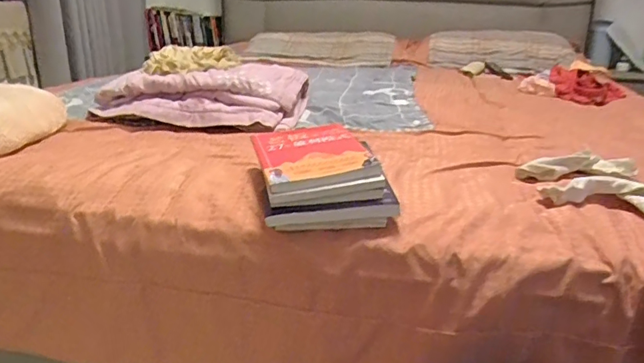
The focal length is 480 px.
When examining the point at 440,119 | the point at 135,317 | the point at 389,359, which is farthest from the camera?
the point at 440,119

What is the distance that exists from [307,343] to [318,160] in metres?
0.243

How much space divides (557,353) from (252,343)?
0.386 meters

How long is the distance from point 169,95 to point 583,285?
0.906 metres

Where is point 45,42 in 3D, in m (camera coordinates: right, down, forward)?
(-1.357, -0.683, 2.376)

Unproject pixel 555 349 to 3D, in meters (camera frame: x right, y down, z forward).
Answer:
(0.277, 0.200, 0.576)

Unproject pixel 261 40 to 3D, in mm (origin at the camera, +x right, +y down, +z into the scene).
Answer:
(-348, -805, 2763)

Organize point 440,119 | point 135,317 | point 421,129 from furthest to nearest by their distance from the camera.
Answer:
point 440,119, point 421,129, point 135,317

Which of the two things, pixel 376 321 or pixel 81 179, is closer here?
pixel 376 321

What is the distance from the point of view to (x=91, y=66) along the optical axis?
2.628 metres

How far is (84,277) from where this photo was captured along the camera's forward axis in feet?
2.300

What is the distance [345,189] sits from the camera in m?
0.604

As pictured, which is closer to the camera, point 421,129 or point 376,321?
point 376,321

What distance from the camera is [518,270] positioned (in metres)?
0.563

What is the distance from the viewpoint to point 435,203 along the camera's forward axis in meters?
0.672

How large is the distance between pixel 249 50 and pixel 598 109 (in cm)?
197.7

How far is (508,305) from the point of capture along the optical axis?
57.2cm

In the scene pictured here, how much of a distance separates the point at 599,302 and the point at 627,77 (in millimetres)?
2201

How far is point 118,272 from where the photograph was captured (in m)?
0.688

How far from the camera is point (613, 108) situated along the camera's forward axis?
137.7 cm

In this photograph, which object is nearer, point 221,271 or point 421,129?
point 221,271

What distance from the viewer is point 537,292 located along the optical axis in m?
0.563

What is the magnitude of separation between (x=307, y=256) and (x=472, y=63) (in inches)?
67.92
